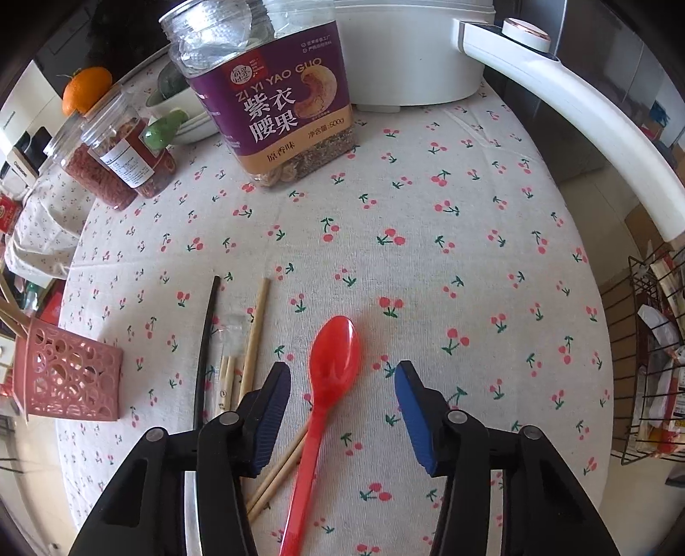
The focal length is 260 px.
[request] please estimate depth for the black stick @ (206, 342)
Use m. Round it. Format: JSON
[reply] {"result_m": 0.16}
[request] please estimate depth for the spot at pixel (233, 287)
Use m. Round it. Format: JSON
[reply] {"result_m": 0.17}
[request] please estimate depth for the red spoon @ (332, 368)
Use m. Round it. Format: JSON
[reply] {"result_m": 0.14}
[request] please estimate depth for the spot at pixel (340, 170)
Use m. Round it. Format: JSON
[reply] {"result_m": 0.18}
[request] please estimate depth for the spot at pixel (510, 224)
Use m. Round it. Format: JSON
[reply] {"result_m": 0.15}
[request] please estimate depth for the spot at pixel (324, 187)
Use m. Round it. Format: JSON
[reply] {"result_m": 0.18}
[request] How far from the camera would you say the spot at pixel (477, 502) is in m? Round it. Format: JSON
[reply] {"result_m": 0.04}
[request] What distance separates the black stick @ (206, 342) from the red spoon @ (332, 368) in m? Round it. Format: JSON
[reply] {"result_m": 0.09}
